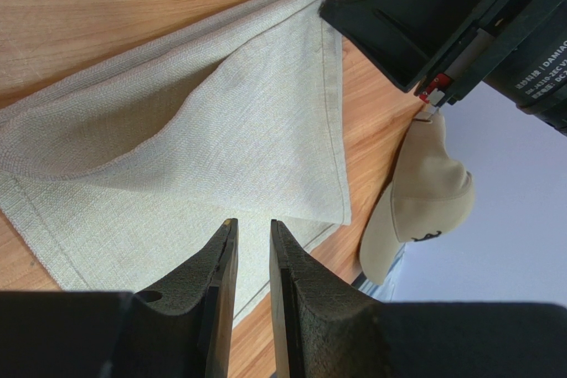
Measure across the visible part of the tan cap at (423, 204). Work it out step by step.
Physical size ≈ 11.6 cm
Opposite edges: (385, 188), (461, 221)
Size in pixels = sqrt((461 - 385)^2 + (221 - 188)^2) = 83 px
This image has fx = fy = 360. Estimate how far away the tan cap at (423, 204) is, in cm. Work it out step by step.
Distance = focal length * physical size / size in pixels = 360 * 11.6 / 83 = 50.3 cm
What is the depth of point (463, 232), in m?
0.661
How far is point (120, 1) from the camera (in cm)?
15.3
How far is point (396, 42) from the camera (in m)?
0.222
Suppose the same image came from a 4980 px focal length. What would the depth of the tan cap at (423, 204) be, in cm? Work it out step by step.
Distance = focal length * physical size / size in pixels = 4980 * 11.6 / 83 = 696.0 cm
